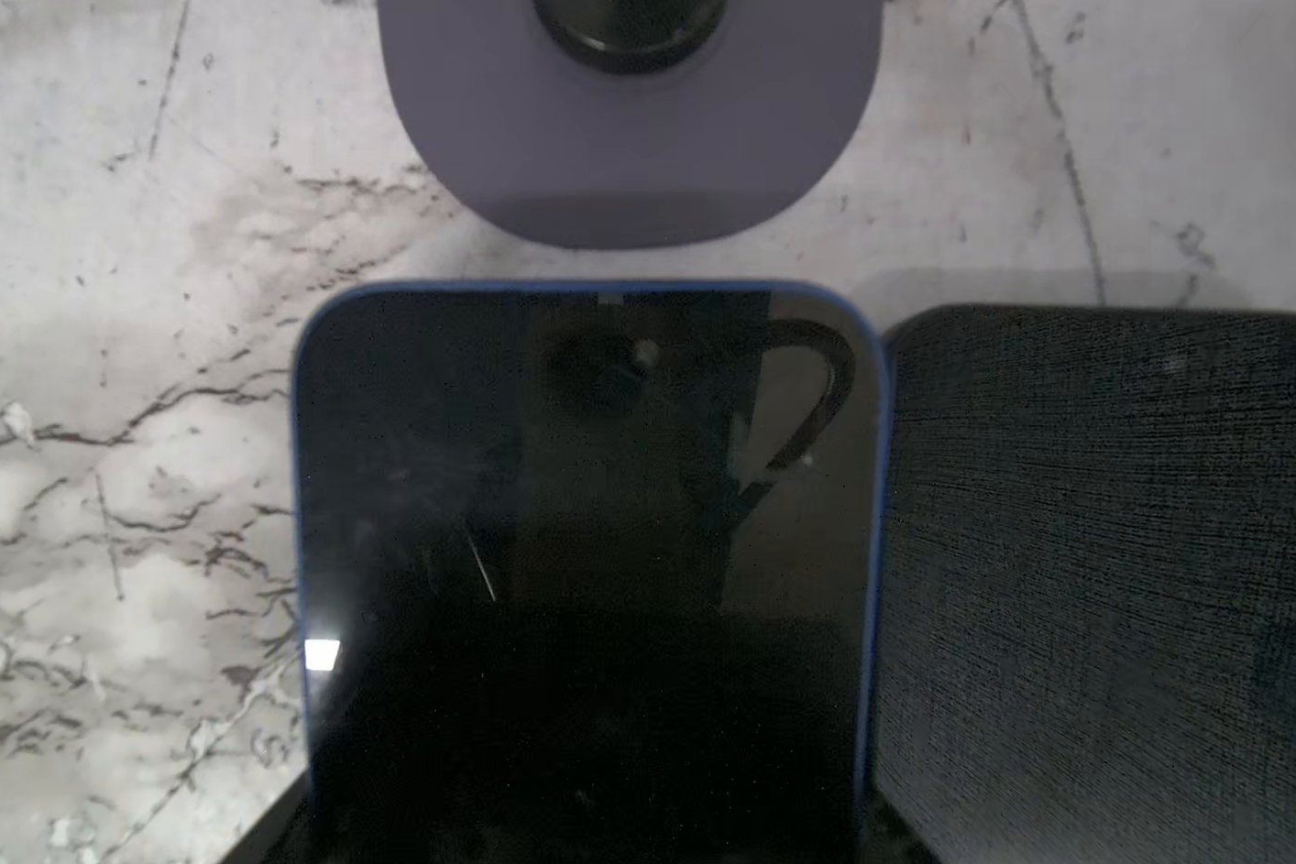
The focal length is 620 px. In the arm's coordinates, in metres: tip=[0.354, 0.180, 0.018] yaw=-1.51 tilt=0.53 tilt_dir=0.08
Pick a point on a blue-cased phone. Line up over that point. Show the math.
Blue-cased phone: at (587, 545)
Going straight down, the gripper lands at: (558, 803)
Error right in the picture ≈ 0.004 m
Error up in the picture ≈ 0.038 m
Picture right, in the arm's axes = (cos(yaw), sin(yaw)) = (cos(-1.51), sin(-1.51)) = (0.061, -0.998)
Picture up, in the arm's axes = (-sin(yaw), cos(yaw)) = (0.998, 0.061)
Move = error right · picture right + error up · picture up = 0.004 · (0.061, -0.998) + 0.038 · (0.998, 0.061) = (0.038, -0.002) m
New position = tip + move = (0.354, 0.180) + (0.038, -0.002) = (0.392, 0.178) m
Distance to move = √(0.038² + (-0.002)²) = 0.038 m
Lined up before the move (within 0.02 m)? 0.038 ≥ 0.02, so no
